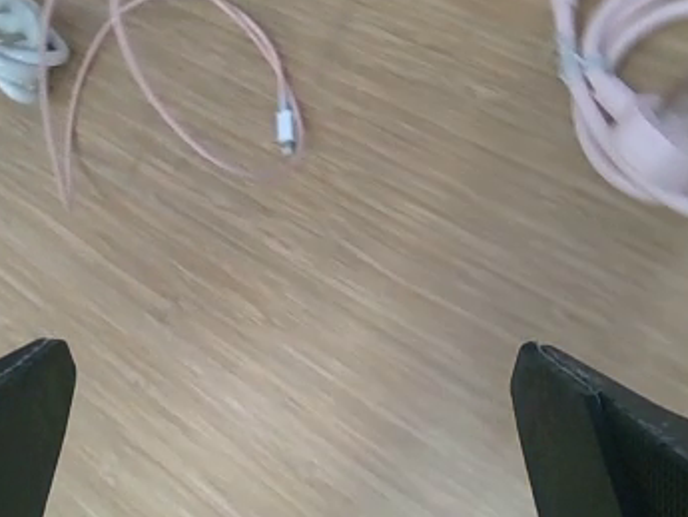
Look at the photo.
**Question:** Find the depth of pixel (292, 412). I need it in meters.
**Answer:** Somewhere near 0.357 meters.

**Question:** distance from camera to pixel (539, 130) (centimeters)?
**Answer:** I'd estimate 32.8 centimeters.

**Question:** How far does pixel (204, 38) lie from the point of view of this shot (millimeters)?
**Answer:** That's 400 millimeters.

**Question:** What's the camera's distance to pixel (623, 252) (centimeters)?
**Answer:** Pixel (623, 252) sits about 31.0 centimeters away.

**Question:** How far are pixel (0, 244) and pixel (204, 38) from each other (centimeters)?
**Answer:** Best guess: 16.9 centimeters.

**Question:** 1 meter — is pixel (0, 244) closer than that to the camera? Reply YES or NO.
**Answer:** YES

